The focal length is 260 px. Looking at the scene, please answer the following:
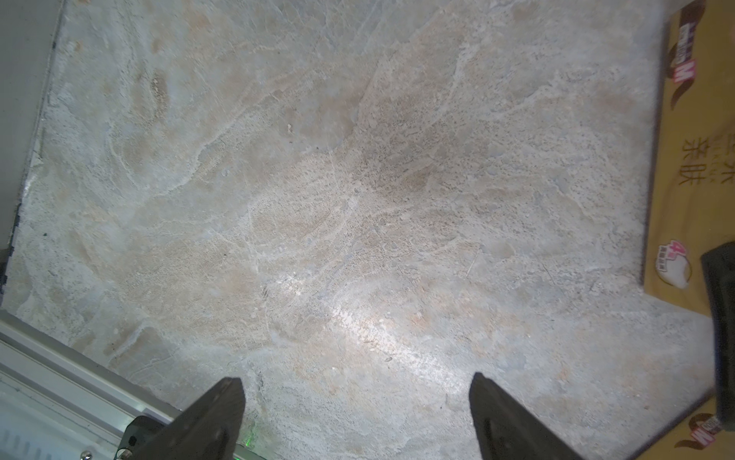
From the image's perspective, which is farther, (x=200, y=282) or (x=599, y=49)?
(x=200, y=282)

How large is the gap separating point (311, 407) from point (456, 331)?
0.430 feet

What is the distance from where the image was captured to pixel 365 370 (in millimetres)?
202

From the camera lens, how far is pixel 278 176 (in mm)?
179

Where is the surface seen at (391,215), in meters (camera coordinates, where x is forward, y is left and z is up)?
(0.178, -0.022, 0.015)

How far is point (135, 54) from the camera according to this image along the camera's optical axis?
17.1 cm

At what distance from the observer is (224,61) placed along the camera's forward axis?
0.167 m

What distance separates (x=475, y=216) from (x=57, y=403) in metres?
0.379

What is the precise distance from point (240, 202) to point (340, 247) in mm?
78

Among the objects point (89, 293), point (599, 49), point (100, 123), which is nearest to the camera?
point (599, 49)

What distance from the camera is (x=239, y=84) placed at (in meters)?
0.169

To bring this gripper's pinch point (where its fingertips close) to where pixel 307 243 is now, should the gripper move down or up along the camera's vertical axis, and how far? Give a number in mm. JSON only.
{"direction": "up", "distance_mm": 47}

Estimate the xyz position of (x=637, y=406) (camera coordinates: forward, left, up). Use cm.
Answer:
(18.9, -20.5, -11.6)

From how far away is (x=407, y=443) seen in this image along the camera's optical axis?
0.211 metres

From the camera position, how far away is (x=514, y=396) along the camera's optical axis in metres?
0.196

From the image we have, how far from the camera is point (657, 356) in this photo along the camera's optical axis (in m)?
0.181

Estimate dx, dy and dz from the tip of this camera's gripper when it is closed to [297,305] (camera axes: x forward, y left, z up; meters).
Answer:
(0.100, 0.047, 0.003)

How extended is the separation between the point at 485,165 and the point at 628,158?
85 millimetres

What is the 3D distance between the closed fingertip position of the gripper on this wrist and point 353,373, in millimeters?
119

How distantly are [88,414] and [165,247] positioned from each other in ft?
0.559

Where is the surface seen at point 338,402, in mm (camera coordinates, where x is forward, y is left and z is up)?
(209, 17, -125)

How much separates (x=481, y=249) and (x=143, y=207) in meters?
0.246

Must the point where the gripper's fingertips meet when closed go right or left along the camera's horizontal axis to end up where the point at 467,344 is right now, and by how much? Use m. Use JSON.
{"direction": "right", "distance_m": 0.080}

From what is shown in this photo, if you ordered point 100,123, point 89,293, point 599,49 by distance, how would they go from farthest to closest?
1. point 89,293
2. point 100,123
3. point 599,49

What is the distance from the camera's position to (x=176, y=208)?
0.619 feet

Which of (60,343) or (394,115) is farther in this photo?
(60,343)

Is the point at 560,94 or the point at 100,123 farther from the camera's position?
the point at 100,123
